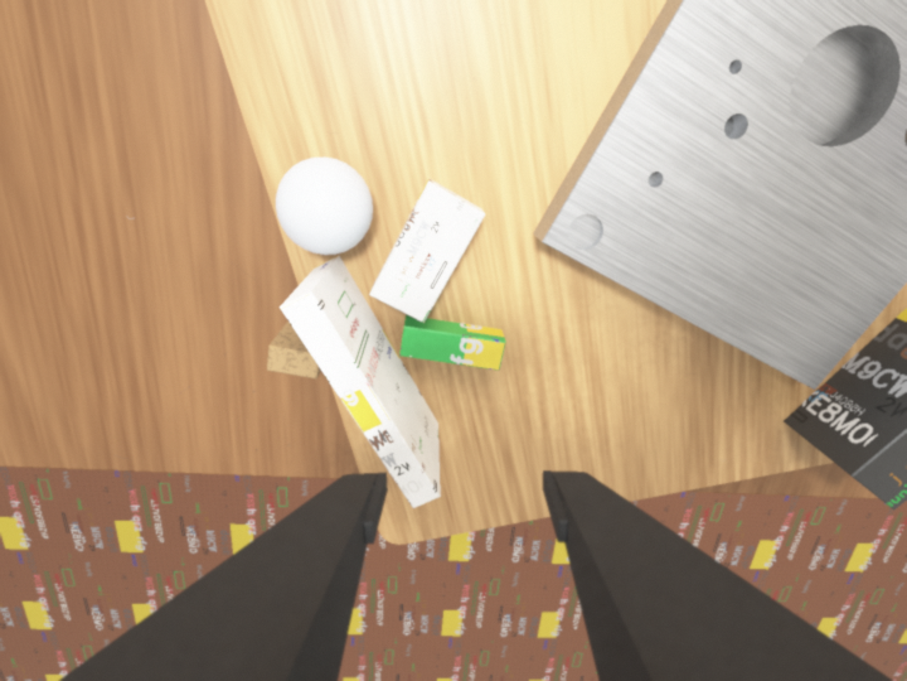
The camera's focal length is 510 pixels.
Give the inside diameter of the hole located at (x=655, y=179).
0.007 m.

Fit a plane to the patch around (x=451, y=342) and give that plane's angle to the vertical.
89 degrees.

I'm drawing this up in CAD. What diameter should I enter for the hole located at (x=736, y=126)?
0.011 m.

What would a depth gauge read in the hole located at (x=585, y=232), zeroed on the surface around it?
0.004 m.

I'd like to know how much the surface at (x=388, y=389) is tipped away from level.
90 degrees.

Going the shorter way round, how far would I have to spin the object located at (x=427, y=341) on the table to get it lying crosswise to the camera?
10 degrees.

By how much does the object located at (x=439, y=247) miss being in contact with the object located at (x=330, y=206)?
0.014 m.

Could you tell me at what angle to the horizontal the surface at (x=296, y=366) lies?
0 degrees.

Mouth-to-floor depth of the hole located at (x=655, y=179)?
0.008 m.

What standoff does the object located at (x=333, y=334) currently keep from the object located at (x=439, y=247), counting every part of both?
0.008 m.

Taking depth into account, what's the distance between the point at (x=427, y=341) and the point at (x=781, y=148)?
0.186 m.

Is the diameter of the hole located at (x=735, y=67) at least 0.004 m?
Yes.

